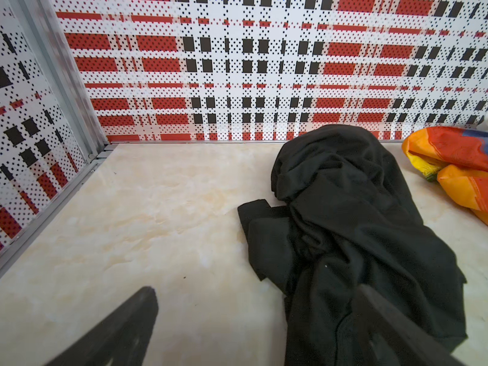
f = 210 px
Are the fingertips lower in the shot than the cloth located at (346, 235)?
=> yes
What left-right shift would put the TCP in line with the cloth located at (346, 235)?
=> 0.074 meters right
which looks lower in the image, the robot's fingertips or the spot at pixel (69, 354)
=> the spot at pixel (69, 354)
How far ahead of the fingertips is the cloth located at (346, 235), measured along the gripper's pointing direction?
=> approximately 0.062 meters
